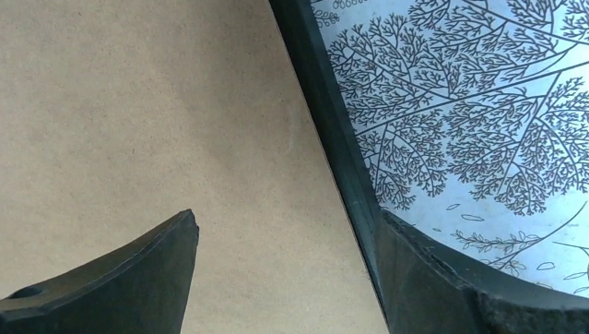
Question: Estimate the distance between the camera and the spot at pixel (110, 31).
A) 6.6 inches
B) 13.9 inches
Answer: A

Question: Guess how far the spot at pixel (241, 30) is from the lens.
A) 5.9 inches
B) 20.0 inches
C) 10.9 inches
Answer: A

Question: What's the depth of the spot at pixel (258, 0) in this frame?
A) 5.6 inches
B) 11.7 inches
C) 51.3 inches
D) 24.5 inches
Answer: A

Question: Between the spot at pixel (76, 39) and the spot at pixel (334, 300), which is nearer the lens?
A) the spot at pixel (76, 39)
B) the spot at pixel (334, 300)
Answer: A

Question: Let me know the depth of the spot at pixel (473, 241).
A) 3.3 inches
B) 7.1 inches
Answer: B

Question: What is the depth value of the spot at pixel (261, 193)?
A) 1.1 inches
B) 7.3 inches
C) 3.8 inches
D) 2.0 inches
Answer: B

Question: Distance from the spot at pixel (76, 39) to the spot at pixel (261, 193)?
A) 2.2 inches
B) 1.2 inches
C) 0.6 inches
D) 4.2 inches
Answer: D

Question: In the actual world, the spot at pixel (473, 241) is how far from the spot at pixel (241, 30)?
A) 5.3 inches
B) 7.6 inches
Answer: A

